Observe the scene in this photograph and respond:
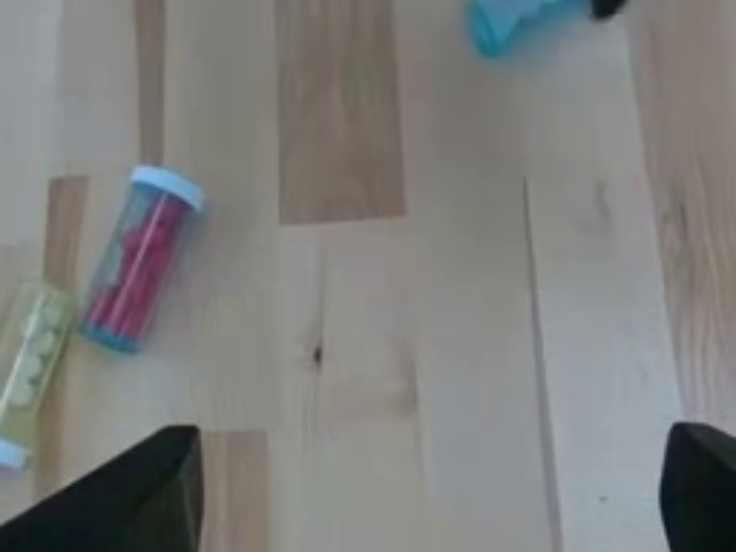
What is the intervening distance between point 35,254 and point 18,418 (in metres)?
0.063

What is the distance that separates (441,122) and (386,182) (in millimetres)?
31

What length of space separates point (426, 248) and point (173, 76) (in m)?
0.121

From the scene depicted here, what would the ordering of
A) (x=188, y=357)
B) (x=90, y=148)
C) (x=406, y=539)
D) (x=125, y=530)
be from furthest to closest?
(x=90, y=148) > (x=188, y=357) > (x=406, y=539) > (x=125, y=530)

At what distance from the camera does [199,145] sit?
0.354 metres

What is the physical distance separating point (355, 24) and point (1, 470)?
0.210 m

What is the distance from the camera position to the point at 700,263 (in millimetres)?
327

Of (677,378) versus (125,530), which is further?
(677,378)

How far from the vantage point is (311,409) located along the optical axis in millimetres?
318

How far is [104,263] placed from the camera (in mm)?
328

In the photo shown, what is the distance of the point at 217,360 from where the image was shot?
32.6 cm

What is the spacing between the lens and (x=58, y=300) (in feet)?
1.071

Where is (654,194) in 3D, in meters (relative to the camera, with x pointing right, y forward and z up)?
(0.102, 0.337, 0.029)

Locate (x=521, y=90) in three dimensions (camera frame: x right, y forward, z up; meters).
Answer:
(0.057, 0.353, 0.069)

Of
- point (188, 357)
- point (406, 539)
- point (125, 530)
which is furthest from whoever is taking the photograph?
point (188, 357)

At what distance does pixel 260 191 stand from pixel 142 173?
45mm

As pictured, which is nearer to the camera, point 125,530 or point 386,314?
point 125,530

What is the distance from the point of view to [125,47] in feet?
1.214

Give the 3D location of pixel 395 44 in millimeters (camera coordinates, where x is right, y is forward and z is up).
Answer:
(10, 363, 88)

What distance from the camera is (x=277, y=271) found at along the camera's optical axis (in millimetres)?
336

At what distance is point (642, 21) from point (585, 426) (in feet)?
0.517

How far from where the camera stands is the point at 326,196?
34.4 cm
